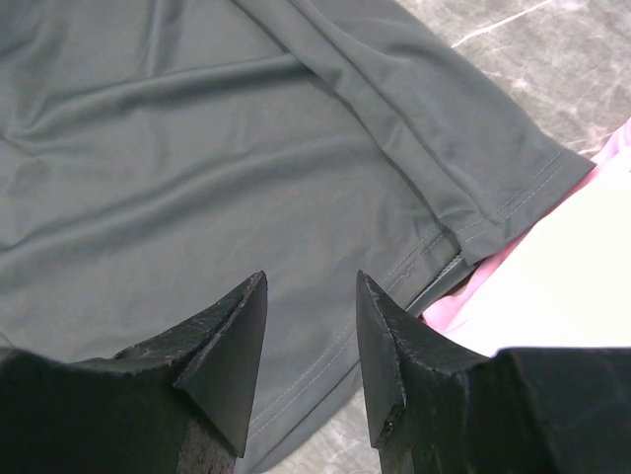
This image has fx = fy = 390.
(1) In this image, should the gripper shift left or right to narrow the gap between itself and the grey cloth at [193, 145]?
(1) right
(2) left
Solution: (2)
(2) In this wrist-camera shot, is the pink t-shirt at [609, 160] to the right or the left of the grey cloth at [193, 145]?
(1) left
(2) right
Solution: (2)
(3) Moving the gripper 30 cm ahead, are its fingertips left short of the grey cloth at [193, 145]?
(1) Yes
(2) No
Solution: (2)
